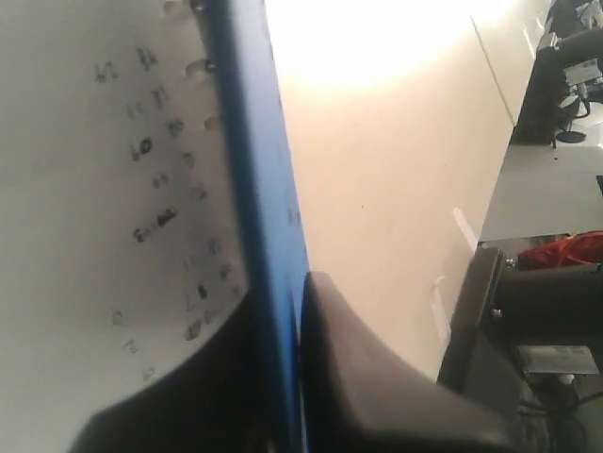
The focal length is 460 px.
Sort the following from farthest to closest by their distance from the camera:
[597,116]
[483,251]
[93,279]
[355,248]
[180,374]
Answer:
[597,116] → [483,251] → [355,248] → [93,279] → [180,374]

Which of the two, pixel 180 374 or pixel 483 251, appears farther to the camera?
pixel 483 251

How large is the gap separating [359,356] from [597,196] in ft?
4.482

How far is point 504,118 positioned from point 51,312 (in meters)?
0.660

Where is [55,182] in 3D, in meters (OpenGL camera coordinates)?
(-0.101, 0.009, -0.193)

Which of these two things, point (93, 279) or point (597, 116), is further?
point (597, 116)

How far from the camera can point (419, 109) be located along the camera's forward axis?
0.471 metres

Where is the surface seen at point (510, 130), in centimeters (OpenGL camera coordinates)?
(31.1, 11.0, -69.0)

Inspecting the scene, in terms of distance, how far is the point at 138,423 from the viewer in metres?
0.053

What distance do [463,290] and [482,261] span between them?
0.043 metres

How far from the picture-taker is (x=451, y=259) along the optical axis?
1.496 feet

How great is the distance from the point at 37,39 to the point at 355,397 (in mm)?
205

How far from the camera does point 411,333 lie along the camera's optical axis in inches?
14.66

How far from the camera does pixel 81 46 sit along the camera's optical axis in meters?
0.211

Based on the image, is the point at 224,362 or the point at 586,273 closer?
the point at 224,362

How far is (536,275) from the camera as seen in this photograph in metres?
0.435

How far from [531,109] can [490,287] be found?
90.9 cm

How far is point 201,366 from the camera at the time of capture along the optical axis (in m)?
0.073

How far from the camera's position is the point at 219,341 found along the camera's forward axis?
0.270ft

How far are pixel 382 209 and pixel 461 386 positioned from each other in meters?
0.166

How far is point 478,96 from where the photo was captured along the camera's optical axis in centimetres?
61.4

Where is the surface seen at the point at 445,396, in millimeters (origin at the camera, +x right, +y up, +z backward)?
(21, -27, -66)

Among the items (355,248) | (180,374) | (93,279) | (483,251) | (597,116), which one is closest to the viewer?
(180,374)
